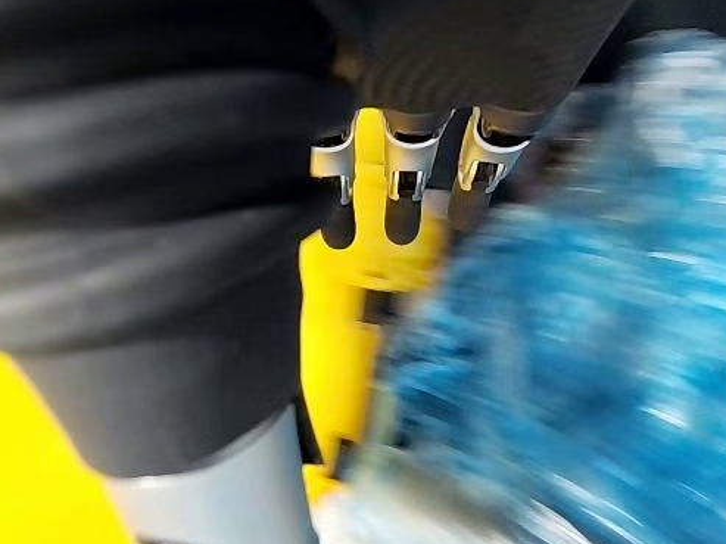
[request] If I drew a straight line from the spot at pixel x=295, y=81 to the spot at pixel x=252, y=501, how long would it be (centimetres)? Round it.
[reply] It's about 5 cm.
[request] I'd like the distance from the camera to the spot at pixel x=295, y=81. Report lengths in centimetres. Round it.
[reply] I'd estimate 5 cm.
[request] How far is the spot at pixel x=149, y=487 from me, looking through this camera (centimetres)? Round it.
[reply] Around 6 cm.
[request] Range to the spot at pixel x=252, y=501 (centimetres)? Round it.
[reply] Around 6 cm.
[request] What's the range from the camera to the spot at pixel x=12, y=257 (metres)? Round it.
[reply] Somewhere near 0.05 m.
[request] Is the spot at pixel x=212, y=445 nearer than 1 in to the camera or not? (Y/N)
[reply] N
